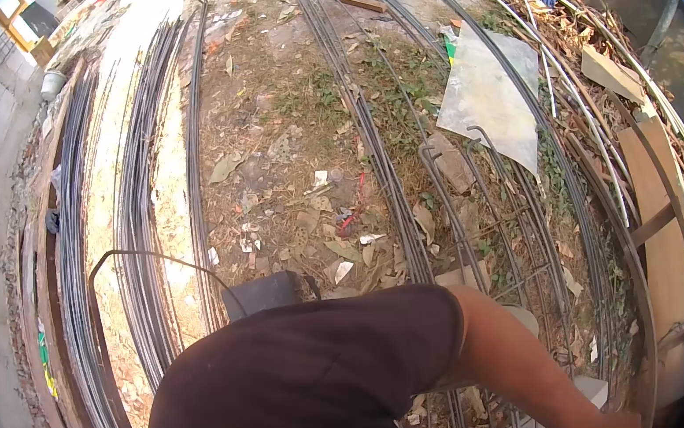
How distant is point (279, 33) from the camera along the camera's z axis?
1.05 meters

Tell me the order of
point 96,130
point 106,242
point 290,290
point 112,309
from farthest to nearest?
point 96,130 → point 106,242 → point 112,309 → point 290,290

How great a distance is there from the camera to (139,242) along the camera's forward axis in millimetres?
803

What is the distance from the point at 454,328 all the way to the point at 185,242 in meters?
0.89

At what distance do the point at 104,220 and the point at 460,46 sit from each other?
1.77 m

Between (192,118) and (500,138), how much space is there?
1.20 meters

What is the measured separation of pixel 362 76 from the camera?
3.058ft

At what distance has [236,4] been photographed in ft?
3.82

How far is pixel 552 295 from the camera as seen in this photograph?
0.71 meters

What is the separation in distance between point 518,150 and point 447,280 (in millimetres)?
533

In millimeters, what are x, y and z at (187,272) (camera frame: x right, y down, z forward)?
(-523, 205, 809)

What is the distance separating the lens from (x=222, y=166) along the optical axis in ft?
2.93

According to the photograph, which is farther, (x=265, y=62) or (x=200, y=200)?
(x=265, y=62)

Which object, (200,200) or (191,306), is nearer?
(191,306)

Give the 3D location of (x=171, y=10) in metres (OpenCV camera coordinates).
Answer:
(-1.250, -1.538, 1.306)

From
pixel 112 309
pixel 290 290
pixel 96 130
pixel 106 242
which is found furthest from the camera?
pixel 96 130

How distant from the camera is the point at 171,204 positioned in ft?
2.90

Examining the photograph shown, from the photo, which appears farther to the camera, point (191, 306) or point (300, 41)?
point (300, 41)

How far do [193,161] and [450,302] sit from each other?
968 millimetres

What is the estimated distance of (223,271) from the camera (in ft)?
2.66

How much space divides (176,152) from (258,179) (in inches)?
16.89

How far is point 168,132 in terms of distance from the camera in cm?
96.7

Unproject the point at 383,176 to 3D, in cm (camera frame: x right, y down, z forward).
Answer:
(13.1, -11.6, 83.3)
